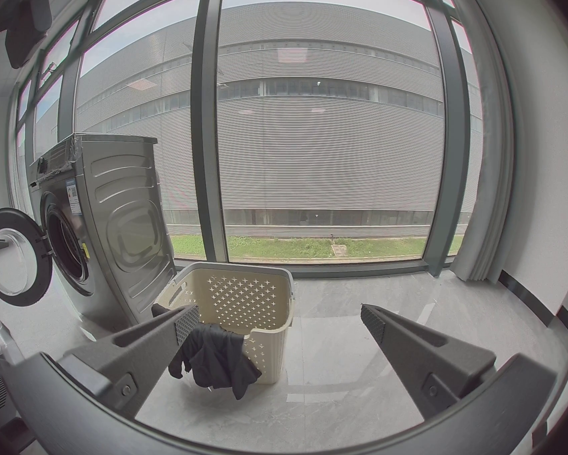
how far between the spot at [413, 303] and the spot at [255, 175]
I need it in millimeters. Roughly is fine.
~1145 millimeters
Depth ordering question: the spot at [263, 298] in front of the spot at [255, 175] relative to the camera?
Yes
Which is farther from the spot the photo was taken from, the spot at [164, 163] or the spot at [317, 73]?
The spot at [164, 163]
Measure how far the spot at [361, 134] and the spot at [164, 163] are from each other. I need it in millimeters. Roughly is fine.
~1148 millimeters
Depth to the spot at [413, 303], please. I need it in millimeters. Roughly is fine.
~809 millimeters
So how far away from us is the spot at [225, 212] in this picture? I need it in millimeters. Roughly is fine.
~982 millimeters
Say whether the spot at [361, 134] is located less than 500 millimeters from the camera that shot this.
No
